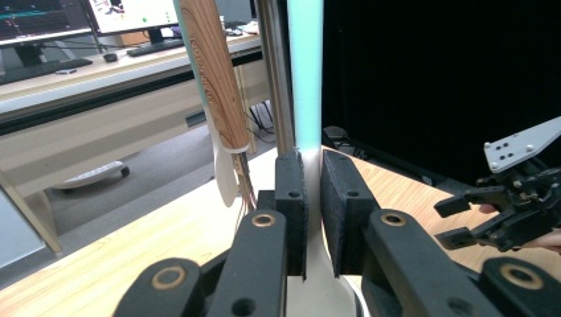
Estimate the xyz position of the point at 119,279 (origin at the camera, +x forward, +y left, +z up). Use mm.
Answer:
(447, 253, -189)

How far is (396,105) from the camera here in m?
1.156

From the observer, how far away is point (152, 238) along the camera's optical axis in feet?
1.697

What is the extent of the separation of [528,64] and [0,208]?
6.055ft

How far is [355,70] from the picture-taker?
128.3 centimetres

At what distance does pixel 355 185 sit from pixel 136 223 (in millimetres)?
573

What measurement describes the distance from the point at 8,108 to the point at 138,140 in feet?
1.571

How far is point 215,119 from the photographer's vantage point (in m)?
0.173

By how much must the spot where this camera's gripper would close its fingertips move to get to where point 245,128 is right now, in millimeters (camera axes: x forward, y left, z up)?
(64, 31, 26)

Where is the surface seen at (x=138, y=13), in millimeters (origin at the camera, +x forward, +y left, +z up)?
(1496, 749, 762)

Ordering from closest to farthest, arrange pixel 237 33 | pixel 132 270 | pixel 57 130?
pixel 132 270, pixel 57 130, pixel 237 33

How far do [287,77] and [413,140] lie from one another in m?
1.068

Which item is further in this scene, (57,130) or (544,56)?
(57,130)

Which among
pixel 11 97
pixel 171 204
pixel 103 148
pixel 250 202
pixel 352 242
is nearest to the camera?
pixel 352 242

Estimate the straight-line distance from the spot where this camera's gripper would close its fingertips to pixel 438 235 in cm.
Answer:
30.8

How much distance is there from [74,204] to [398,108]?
5.817 feet

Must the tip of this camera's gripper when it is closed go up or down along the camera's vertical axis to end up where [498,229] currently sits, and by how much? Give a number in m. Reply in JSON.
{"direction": "down", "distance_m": 0.069}

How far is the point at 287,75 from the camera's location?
0.677 ft

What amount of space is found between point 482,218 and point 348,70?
99.1 cm

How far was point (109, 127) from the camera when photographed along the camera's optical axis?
4.257ft

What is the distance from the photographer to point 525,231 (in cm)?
29.2

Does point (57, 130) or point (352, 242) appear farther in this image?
point (57, 130)

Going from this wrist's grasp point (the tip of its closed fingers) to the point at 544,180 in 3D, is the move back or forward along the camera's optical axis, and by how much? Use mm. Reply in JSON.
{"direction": "forward", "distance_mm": 164}

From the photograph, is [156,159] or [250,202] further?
[156,159]

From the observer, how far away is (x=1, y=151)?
42.91 inches

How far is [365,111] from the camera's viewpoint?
1308 mm

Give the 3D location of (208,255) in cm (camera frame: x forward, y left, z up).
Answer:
(46.9, 11.9, -15.9)
